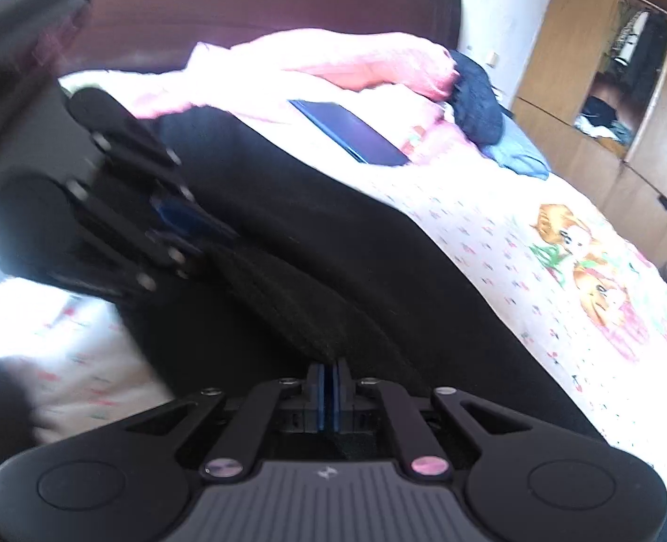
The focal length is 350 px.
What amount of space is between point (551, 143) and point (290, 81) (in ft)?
6.160

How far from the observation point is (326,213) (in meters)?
0.287

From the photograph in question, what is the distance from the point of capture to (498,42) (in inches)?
57.56

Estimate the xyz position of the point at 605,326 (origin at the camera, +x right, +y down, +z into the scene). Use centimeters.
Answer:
(38.1, 7.4, 37.6)

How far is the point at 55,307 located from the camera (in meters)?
0.204

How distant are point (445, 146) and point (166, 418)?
69.8cm

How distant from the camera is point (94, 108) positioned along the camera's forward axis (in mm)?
146

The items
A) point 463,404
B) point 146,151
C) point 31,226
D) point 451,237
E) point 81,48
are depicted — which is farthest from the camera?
point 81,48

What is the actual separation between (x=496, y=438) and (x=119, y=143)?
8.11 inches

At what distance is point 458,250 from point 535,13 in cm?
220.0

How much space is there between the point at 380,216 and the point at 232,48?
0.722 metres

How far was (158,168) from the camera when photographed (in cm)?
17.6

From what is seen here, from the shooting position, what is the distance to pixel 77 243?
0.115 m

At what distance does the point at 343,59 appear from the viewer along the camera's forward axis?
648mm

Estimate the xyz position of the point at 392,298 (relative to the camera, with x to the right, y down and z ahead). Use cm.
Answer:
(4.0, 1.8, 23.6)

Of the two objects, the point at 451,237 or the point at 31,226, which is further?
the point at 451,237

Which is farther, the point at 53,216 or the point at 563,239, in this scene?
the point at 563,239

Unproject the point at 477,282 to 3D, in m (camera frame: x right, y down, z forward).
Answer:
(0.147, 0.011, 0.337)

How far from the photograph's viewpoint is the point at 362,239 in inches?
10.75

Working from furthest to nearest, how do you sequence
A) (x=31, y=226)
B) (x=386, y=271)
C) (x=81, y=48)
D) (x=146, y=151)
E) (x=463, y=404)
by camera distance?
(x=81, y=48)
(x=386, y=271)
(x=146, y=151)
(x=31, y=226)
(x=463, y=404)

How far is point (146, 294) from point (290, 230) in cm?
12.5

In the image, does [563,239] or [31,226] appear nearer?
[31,226]

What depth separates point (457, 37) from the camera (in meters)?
1.146
